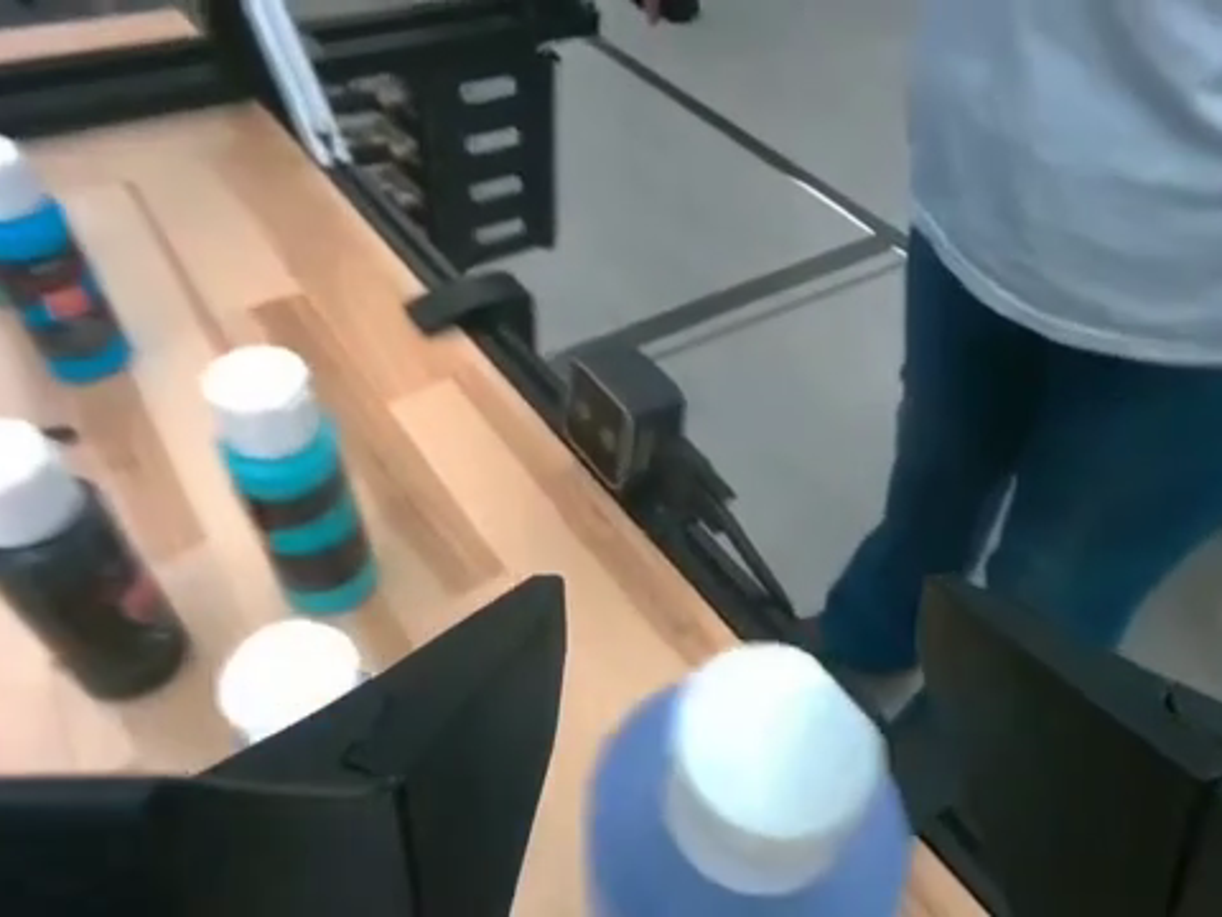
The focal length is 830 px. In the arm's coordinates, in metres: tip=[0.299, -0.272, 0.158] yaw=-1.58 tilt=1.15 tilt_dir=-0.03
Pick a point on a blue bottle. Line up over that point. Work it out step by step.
Blue bottle: pixel (742, 790)
Where the gripper would land: below the image
Error right in the image ≈ -0.002 m
Error up in the image ≈ -0.019 m (as if seen from straight overhead; perspective puts the point's pixel above the landing spot)
Image right, in the arm's axes = (cos(yaw), sin(yaw)) = (cos(-1.58), sin(-1.58)) = (-0.009, -1.000)
Image up, in the arm's axes = (-sin(yaw), cos(yaw)) = (1.000, -0.009)
Move = error right × image right + error up × image up = -0.002 × (-0.009, -1.000) + (-0.019) × (1.000, -0.009) = (-0.019, 0.002) m
Goal = tip + move = (0.299, -0.272) + (-0.019, 0.002) = (0.280, -0.270) m
Length of the move = √((-0.019)² + 0.002²) = 0.019 m
Lined up before moving (within 0.02 m)? 0.019 < 0.02, so yes
